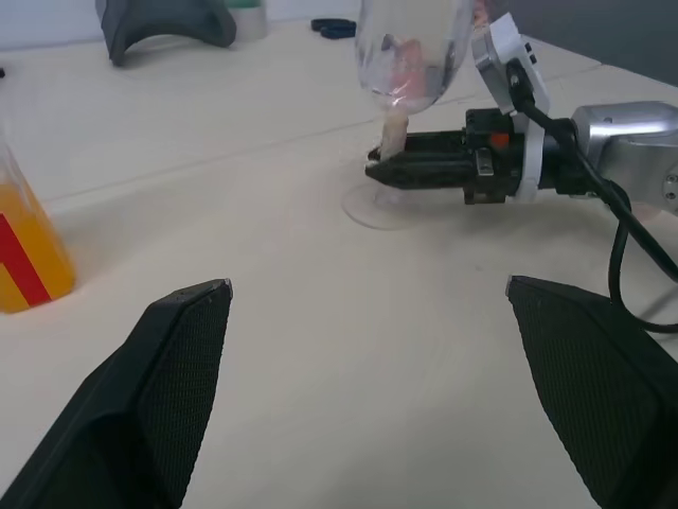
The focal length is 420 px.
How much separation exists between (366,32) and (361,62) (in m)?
0.017

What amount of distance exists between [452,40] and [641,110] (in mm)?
131

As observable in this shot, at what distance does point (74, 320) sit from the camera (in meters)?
0.235

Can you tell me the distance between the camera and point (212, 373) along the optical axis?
88mm

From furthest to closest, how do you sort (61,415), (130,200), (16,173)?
(130,200)
(16,173)
(61,415)

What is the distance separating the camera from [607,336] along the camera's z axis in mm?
68

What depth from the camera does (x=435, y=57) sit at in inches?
8.90

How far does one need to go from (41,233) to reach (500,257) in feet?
0.913

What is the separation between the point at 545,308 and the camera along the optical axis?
0.087 m

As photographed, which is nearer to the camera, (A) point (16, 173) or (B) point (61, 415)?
(B) point (61, 415)

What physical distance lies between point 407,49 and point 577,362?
201mm

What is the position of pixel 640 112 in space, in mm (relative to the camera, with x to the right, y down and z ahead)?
(184, -90, 250)

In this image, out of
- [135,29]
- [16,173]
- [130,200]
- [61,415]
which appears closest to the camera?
[61,415]

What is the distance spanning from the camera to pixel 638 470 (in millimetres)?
62

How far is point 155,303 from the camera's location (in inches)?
3.07

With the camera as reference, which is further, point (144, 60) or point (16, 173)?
point (144, 60)

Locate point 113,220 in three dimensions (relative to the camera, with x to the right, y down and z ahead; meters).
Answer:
(-0.162, -0.029, 0.299)

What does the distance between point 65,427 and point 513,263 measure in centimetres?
27.2

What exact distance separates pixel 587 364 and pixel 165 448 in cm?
7.2

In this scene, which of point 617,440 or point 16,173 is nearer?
point 617,440

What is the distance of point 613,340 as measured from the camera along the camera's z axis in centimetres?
6.7

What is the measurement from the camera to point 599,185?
0.231 metres

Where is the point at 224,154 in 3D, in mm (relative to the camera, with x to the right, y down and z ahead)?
(-103, -95, 374)
